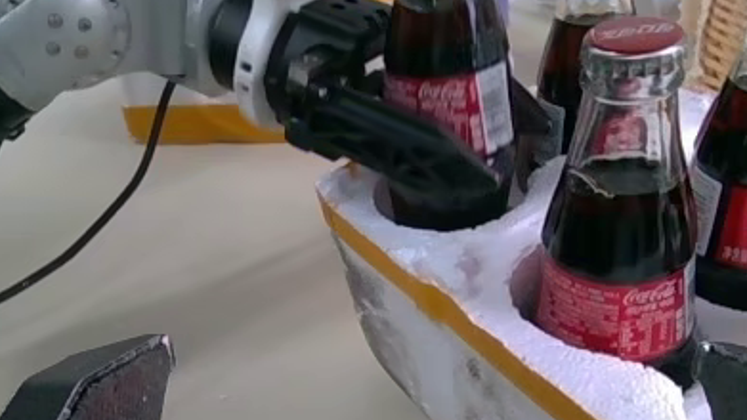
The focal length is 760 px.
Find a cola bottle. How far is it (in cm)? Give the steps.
Location: (618, 298)
Endpoints: (614, 20), (614, 354)
Size in pixels = 354 - 20 = 334 px
Physical size: about 10.0 cm
Distance = focal length * physical size / size in pixels = 760 * 10.0 / 334 = 22.8 cm
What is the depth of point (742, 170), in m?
0.233
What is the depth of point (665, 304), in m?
0.232
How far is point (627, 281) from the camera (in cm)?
22.7
